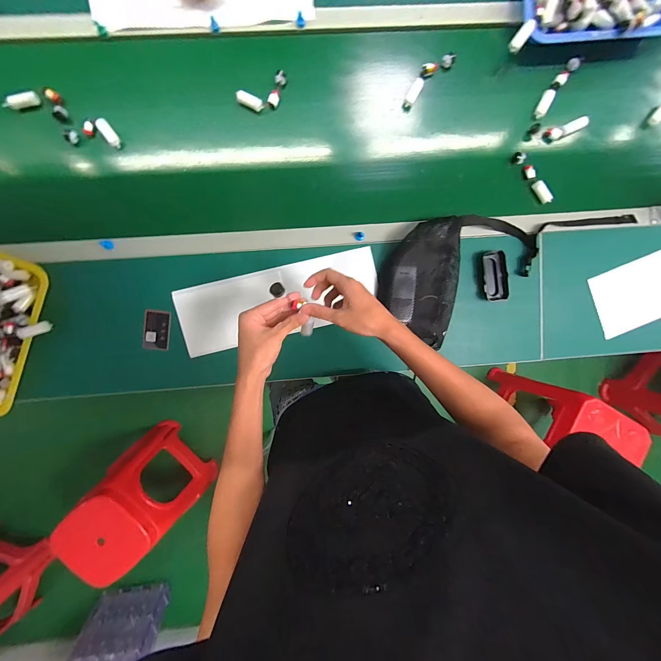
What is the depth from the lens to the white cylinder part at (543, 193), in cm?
66.8
